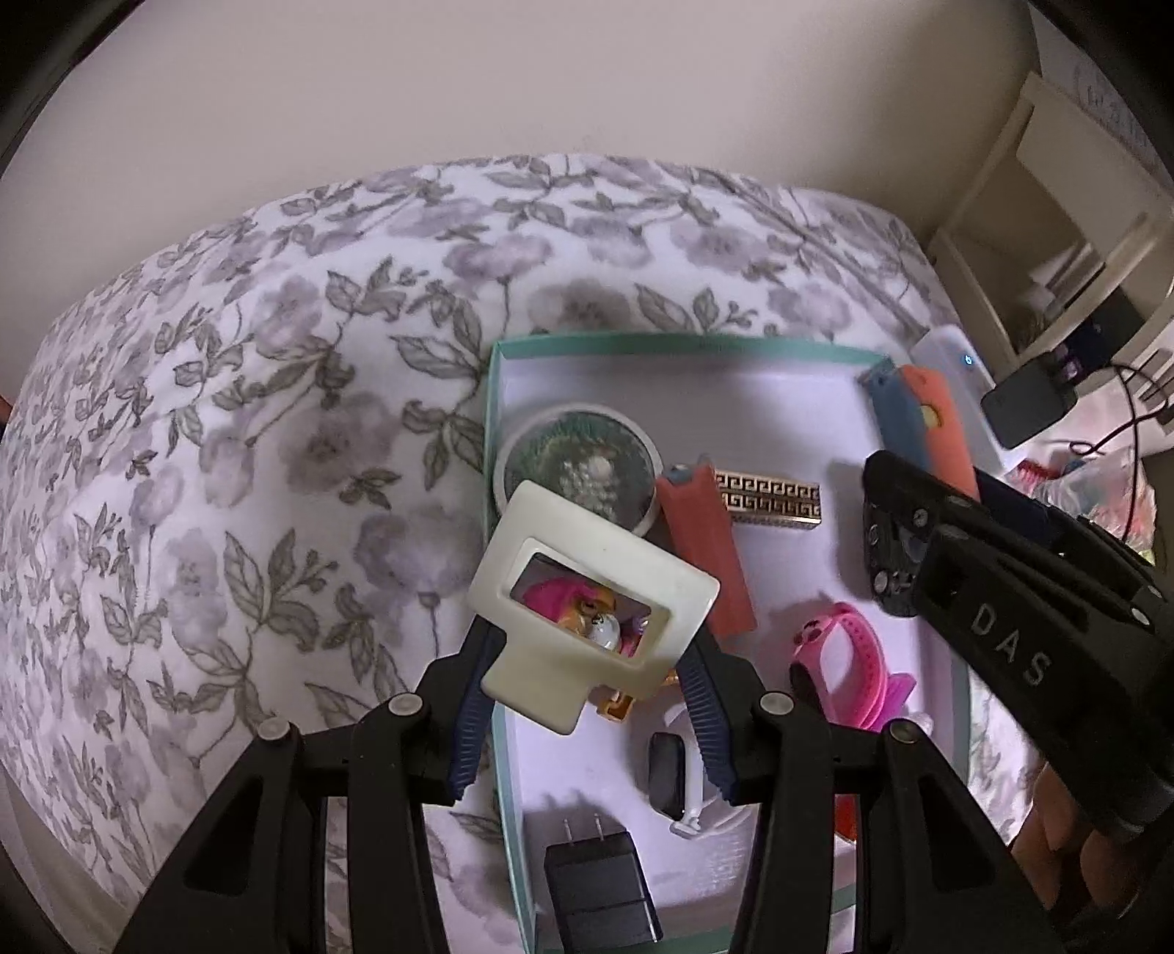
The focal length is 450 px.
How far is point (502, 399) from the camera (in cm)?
21.7
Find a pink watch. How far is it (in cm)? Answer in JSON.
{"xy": [844, 660], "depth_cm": 18.7}
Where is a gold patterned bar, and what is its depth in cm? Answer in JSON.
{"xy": [770, 499], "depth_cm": 19.7}
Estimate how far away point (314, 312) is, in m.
0.246
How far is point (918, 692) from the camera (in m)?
0.182
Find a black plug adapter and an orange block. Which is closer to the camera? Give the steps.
Black plug adapter: at (598, 891), depth ≈ 12.9 cm
Orange block: at (704, 543), depth ≈ 16.0 cm
Comparison: 12.9 < 16.0
Answer: black plug adapter
